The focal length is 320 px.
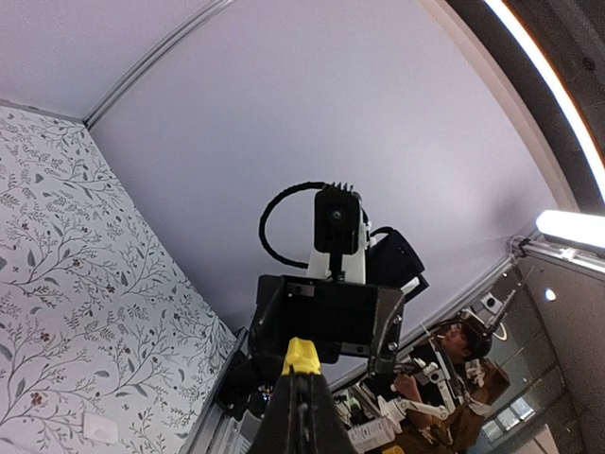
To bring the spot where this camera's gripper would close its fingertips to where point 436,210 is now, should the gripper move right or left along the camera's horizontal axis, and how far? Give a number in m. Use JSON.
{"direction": "right", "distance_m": 0.343}

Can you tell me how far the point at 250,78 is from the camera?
755mm

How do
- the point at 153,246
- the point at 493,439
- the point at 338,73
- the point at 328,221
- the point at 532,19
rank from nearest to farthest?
the point at 328,221 → the point at 153,246 → the point at 338,73 → the point at 532,19 → the point at 493,439

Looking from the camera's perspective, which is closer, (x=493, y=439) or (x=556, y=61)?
(x=556, y=61)

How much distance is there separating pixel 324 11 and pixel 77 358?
915 millimetres

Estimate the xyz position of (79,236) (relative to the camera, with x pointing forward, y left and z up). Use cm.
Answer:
(48.2, 39.0, -2.4)

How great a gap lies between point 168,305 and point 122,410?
27.9 cm

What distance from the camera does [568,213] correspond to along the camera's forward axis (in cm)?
54.0

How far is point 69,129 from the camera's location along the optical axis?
63.6 cm

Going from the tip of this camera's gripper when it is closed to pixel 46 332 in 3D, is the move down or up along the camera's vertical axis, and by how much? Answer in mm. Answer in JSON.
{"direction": "down", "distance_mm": 88}

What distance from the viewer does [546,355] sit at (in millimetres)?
3531

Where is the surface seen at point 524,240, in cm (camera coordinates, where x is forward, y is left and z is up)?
(70.9, -58.9, -4.6)

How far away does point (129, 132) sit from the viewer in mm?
778

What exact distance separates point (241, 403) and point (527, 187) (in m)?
0.90

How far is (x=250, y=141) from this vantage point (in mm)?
769

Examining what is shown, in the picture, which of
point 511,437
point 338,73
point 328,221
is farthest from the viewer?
point 511,437

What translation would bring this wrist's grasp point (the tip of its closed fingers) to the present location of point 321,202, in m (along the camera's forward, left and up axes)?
(0.153, -0.016, 0.067)

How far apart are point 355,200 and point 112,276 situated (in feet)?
1.55

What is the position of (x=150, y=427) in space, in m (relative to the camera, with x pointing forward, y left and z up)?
(0.355, 0.207, -0.283)

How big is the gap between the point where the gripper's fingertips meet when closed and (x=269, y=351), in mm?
136

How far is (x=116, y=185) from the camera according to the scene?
703 mm

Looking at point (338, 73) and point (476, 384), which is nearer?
point (338, 73)

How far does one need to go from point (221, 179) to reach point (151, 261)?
0.869ft

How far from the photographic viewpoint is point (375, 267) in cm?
32.4

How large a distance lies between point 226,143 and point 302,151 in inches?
7.45

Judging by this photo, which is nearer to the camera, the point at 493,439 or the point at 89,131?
the point at 89,131

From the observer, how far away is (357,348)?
0.825 ft
